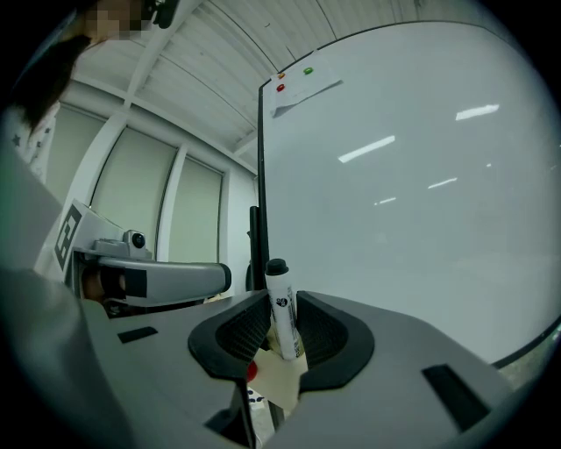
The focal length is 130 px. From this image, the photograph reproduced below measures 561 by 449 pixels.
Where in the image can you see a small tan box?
(281, 383)

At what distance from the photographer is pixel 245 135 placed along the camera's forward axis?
178.6 cm

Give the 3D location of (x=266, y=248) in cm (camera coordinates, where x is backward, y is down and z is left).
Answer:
(-24.0, 4.6, 2.6)

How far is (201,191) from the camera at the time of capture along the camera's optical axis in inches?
69.74

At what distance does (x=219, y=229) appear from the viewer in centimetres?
192.8

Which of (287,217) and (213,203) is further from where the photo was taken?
(213,203)

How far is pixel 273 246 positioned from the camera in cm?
23.4

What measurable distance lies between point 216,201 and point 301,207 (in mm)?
2096

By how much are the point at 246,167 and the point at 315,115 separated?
7.519ft

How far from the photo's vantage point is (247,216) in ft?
7.397

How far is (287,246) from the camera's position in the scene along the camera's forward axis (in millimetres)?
215

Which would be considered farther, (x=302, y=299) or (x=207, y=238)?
(x=207, y=238)

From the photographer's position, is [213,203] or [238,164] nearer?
[213,203]

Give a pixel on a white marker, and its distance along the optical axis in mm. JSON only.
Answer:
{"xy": [281, 318], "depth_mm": 94}

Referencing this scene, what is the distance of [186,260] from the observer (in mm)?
1416

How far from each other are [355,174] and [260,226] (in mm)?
185

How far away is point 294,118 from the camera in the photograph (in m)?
0.253

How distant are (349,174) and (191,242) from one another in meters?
1.882

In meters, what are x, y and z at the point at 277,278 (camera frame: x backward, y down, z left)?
(-0.082, 0.035, 0.002)
